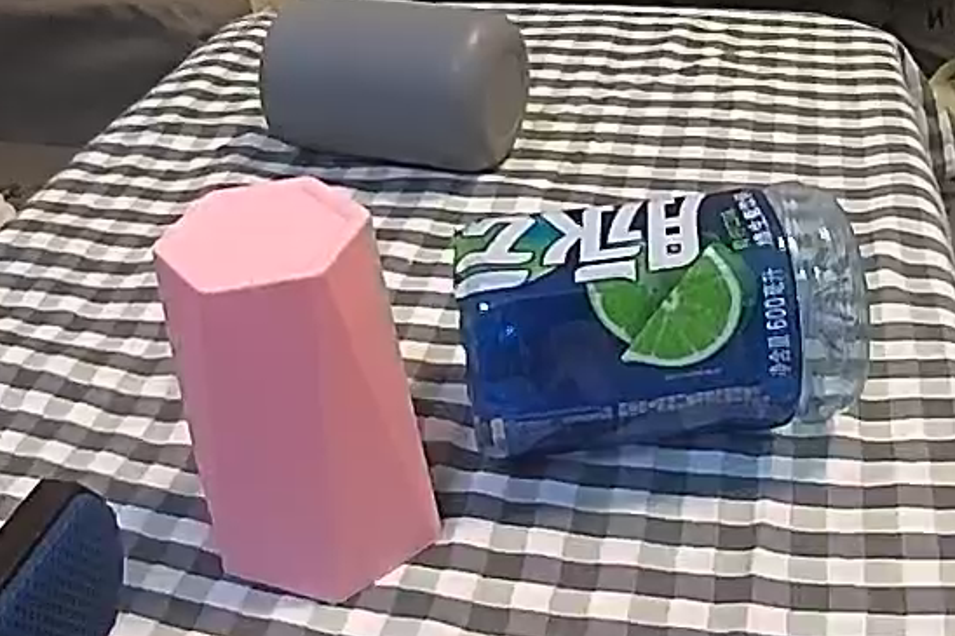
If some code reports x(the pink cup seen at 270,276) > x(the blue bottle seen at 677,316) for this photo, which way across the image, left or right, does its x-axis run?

Left.

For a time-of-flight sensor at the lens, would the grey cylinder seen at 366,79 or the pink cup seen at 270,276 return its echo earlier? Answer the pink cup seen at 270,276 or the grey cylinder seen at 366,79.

The pink cup.

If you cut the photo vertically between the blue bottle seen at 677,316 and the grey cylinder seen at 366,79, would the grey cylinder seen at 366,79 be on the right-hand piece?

No.

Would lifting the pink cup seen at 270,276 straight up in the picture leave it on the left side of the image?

Yes.

